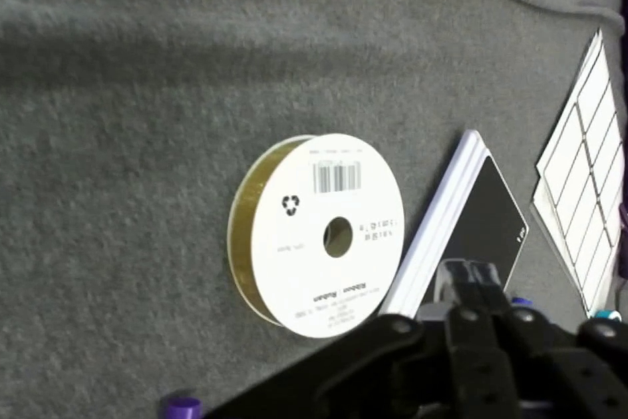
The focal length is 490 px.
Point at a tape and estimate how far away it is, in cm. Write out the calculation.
Pixel: (313, 237)
Endpoints: (315, 135), (315, 338)
Size in pixels = 338 − 135 = 203 px
Real size ≈ 9.7 cm
Distance = focal length × real size ÷ size in pixels = 490 × 9.7 ÷ 203 = 23.4 cm
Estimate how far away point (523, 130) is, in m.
0.435
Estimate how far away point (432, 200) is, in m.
0.337
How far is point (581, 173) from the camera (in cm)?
55.5
